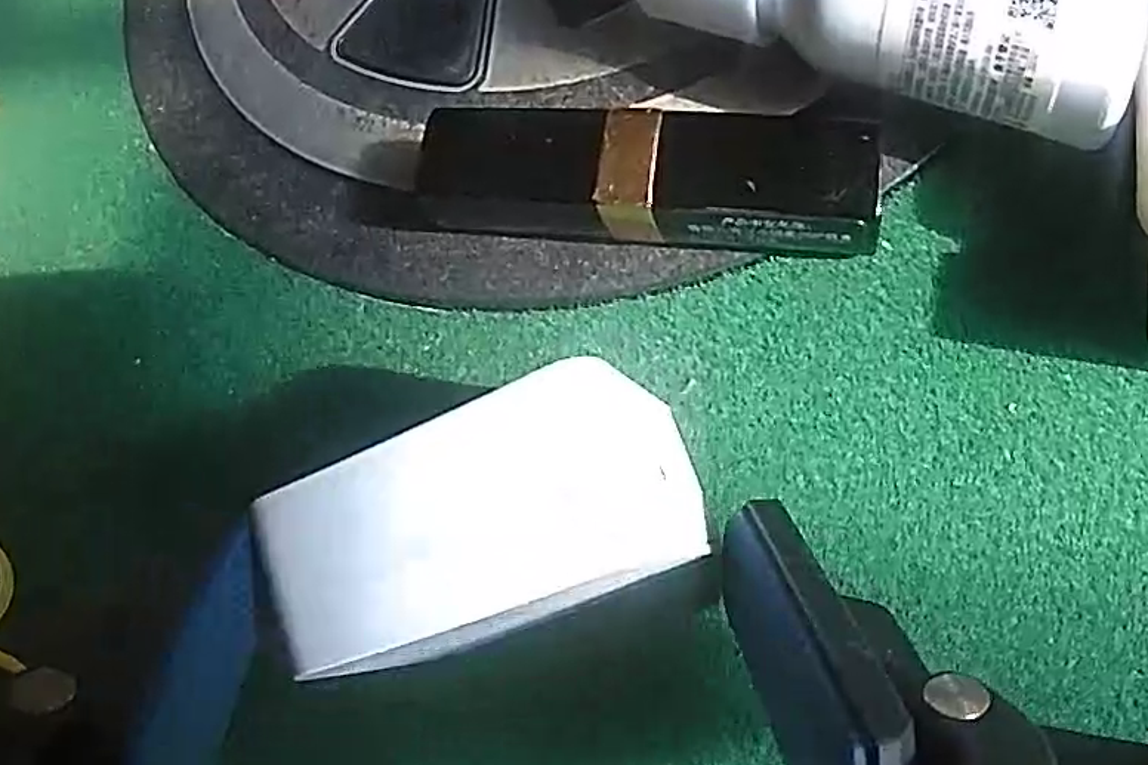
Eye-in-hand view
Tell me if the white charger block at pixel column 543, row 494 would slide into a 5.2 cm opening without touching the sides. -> Yes
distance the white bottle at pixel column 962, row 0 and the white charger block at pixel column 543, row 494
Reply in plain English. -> The direct distance between the white bottle at pixel column 962, row 0 and the white charger block at pixel column 543, row 494 works out to 8.6 cm.
